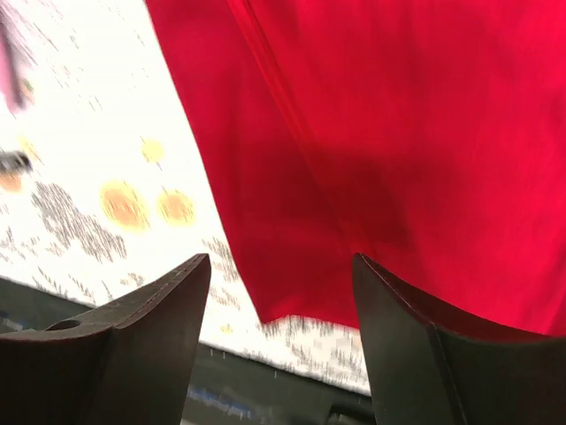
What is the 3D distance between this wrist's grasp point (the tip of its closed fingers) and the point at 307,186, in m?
0.04

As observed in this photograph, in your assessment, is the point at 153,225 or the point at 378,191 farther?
the point at 153,225

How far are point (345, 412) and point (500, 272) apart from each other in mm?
157

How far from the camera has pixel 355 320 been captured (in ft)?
0.67

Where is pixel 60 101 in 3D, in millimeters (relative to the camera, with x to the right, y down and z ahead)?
(-132, -68, 203)

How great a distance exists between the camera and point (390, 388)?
0.10 meters

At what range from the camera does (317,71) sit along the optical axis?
0.15 meters

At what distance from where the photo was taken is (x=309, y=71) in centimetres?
14.9

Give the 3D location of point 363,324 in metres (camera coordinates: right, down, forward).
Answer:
(0.029, 0.039, 0.127)

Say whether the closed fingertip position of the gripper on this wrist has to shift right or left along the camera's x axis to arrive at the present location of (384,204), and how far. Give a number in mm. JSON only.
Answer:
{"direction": "right", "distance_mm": 49}

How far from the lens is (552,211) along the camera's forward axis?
0.465 ft

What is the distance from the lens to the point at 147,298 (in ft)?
0.31

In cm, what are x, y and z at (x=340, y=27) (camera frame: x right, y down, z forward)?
(2.3, -7.5, 13.7)

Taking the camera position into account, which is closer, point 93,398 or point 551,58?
point 93,398

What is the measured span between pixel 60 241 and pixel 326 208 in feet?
0.72

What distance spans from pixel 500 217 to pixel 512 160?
0.084ft

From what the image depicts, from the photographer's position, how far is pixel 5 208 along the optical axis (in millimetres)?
274

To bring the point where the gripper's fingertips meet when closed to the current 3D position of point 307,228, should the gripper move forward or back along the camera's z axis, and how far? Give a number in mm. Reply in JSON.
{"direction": "forward", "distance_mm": 36}

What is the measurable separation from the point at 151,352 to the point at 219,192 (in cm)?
11.8

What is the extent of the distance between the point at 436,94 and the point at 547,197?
0.204 feet

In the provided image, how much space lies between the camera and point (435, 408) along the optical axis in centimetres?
6.9

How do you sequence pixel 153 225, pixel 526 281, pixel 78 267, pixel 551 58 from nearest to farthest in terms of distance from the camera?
pixel 551 58, pixel 526 281, pixel 153 225, pixel 78 267

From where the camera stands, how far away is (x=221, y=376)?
0.930 feet

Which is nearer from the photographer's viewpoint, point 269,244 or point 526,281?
point 526,281

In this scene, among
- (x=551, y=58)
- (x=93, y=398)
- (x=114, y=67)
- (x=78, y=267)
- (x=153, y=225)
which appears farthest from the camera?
(x=78, y=267)

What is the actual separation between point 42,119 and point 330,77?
18.4 centimetres

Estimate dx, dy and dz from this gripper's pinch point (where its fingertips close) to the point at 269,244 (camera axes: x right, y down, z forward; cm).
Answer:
(-0.7, -0.3, 4.8)
